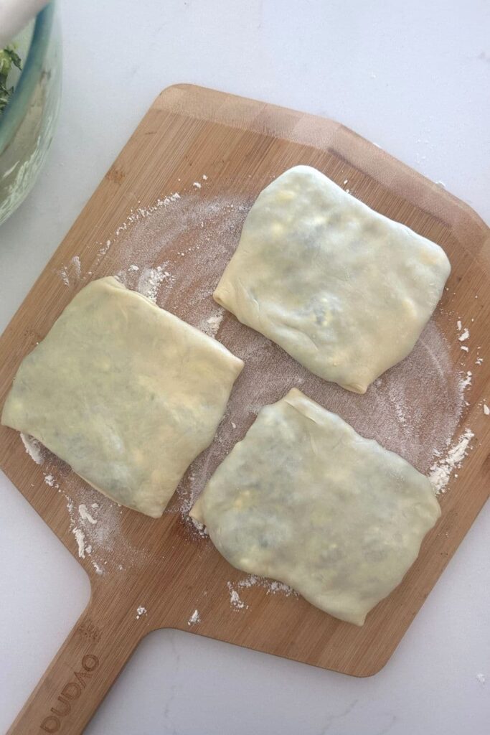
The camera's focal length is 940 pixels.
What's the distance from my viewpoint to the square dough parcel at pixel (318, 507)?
roughly 22.5 in

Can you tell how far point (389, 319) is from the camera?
roughly 22.4 in

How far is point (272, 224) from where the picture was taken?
roughly 22.5 in

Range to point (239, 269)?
roughly 22.7 in

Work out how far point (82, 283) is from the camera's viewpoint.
roughly 23.3 in

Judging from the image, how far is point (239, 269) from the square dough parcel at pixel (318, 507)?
roughly 6.0 in

